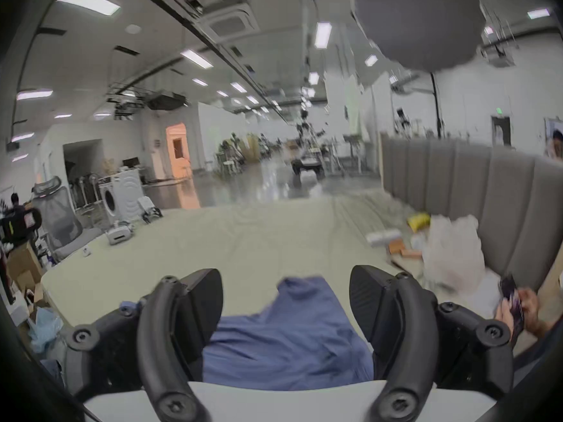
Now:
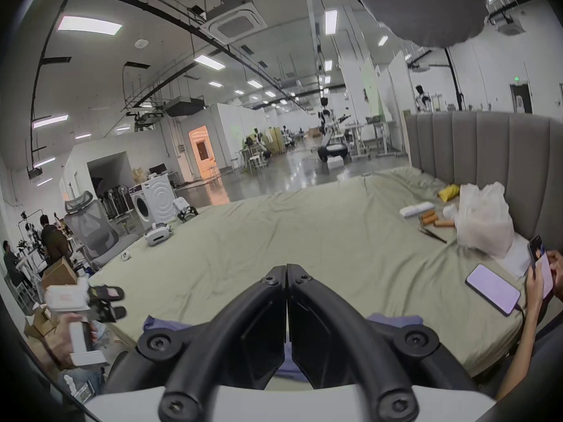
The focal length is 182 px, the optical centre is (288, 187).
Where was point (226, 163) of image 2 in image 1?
[200, 165]
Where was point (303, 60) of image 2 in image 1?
[289, 70]
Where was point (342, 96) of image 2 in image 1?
[322, 111]
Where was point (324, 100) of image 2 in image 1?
[304, 112]
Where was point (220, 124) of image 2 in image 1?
[198, 124]
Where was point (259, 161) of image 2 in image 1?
[232, 166]
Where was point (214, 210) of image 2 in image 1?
[178, 214]
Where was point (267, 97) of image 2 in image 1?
[249, 103]
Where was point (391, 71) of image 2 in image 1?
[374, 91]
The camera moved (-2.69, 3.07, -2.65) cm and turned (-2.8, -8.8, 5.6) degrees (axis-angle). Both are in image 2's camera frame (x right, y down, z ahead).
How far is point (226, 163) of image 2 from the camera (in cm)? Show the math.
In image 1: (200, 165)
Lens distortion: too large to triangulate
Depth by eye ≈ 711.7 cm
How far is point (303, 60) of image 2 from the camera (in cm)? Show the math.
In image 1: (289, 70)
Lens distortion: too large to triangulate
Depth by eye ≈ 695.6 cm
